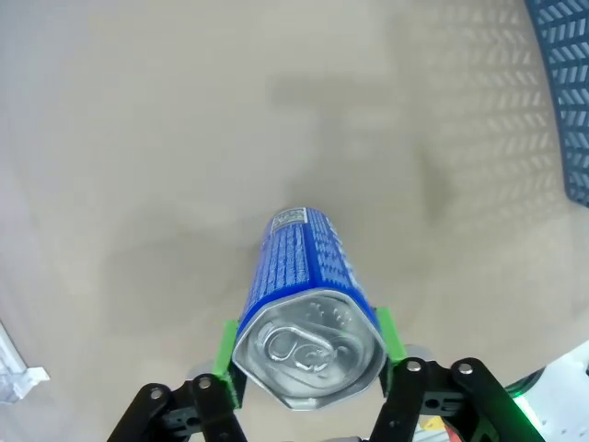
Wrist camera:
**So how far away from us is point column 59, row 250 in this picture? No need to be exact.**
228 mm

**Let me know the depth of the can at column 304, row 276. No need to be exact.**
122 mm

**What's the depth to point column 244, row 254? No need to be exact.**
232 mm

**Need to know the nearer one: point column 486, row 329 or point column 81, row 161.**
point column 81, row 161

